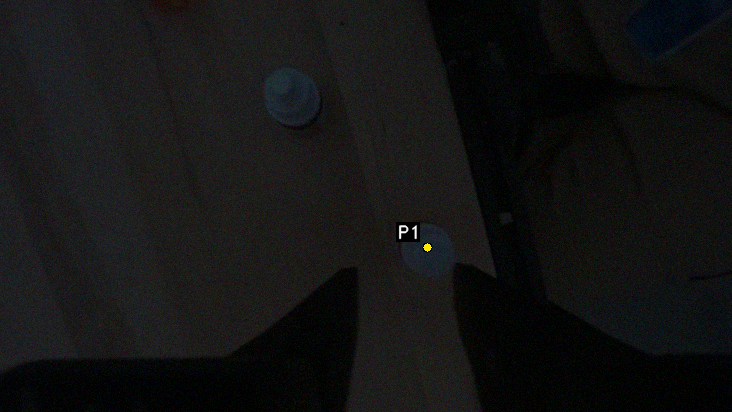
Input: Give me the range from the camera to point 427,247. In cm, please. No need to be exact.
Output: 12
